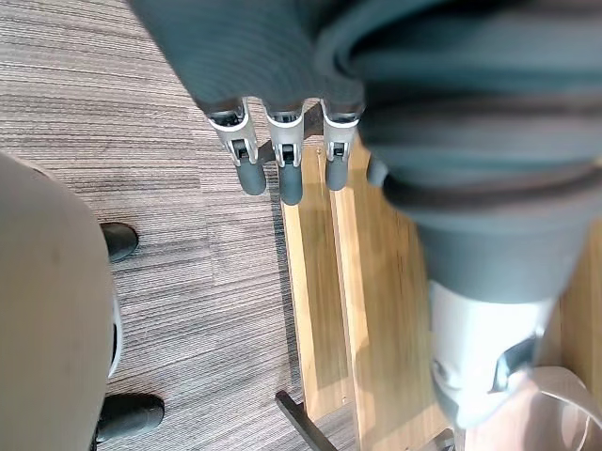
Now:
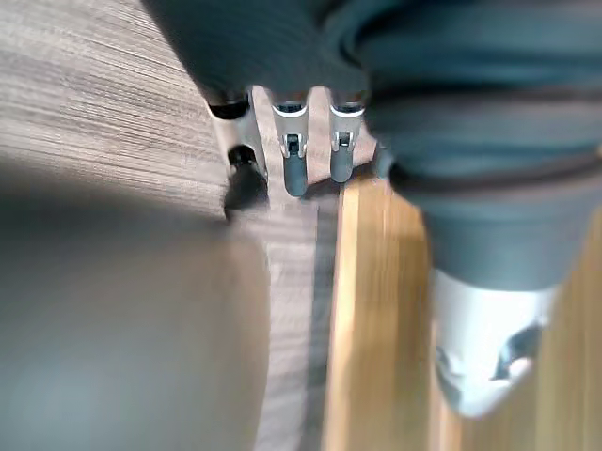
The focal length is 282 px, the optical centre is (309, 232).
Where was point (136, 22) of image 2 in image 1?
[71, 40]
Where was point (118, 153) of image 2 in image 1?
[84, 157]
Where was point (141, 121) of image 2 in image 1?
[97, 127]
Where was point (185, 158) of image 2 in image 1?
[139, 150]
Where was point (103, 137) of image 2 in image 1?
[70, 147]
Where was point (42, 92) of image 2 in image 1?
[14, 121]
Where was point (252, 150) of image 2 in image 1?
moved
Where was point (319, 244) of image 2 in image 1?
[271, 202]
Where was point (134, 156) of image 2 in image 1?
[98, 157]
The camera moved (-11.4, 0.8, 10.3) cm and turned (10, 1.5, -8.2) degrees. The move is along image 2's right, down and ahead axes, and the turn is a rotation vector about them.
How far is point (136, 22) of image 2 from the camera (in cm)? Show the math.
In image 1: (71, 40)
Lens distortion: small
With the camera's turn undone = (71, 40) rotated by (-10, -1.5, 8.2) degrees = (108, 73)
Parallax in y = 73 - 22 = 51 px
Pixels from centre = 73 - 232 = -159 px
Depth = (focal length * move down - pixels from centre * move ahead) / parallax = (282 * 0.8 - (-159) * 10.3) / 51 = (225.6 - (-1637.7)) / 51 = 1863.3 / 51 = 36.5 cm
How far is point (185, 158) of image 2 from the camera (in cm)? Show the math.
In image 1: (139, 150)
Lens distortion: small
With the camera's turn undone = (139, 150) rotated by (-10, -1.5, 8.2) degrees = (146, 177)
Parallax in x = 146 - 185 = -39 px
Pixels from centre = 146 - 309 = -163 px
Depth = (focal length * move right - pixels from centre * move ahead) / parallax = (282 * (-11.4) - (-163) * 10.3) / (-39) = (-3214.8 - (-1678.9)) / (-39) = -1535.9 / (-39) = 39.4 cm
